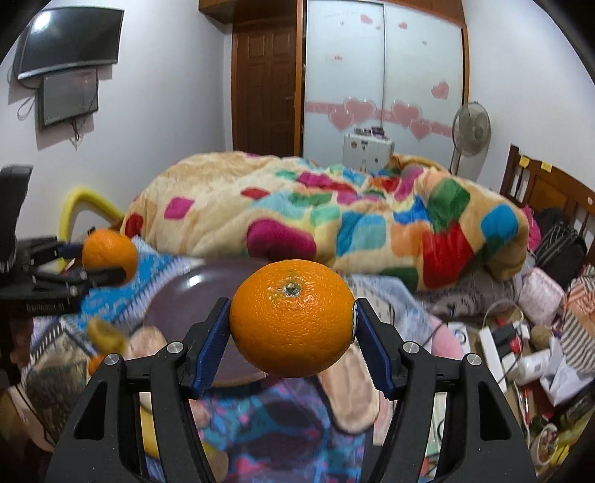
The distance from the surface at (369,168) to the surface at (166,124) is 166.2 cm.
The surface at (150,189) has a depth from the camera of 68.7 cm.
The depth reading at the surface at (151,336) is 16.9 cm.
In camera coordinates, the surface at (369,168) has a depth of 153.4 cm.
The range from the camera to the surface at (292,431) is 14.6 cm.
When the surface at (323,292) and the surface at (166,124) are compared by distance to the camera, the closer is the surface at (323,292).
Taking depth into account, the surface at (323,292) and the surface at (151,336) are 16.7 cm apart.
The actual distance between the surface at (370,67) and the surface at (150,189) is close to 188.2 cm.
